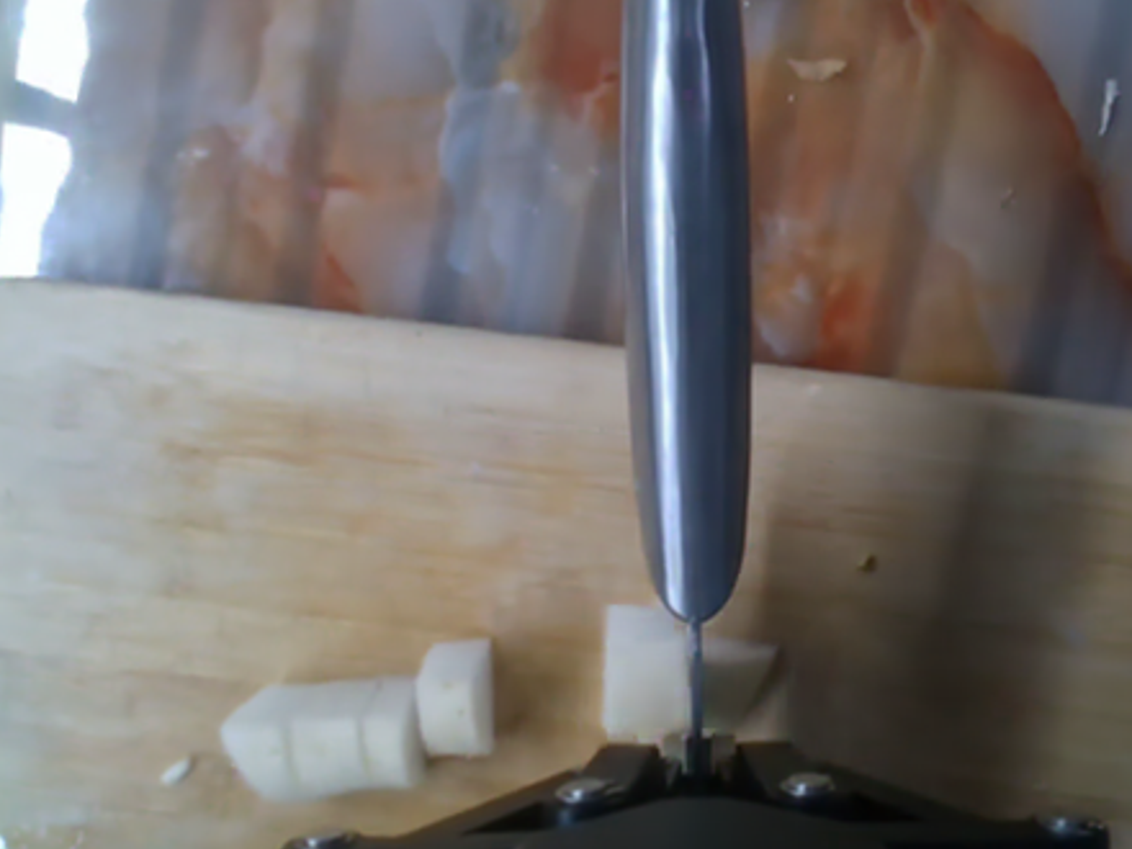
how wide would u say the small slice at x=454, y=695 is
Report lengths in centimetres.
1.8 cm

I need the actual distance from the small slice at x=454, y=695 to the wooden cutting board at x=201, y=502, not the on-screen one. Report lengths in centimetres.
8.8 cm

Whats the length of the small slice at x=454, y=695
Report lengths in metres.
0.027 m

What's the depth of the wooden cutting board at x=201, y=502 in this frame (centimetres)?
30.1 cm

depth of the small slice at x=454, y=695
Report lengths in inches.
10.8 in

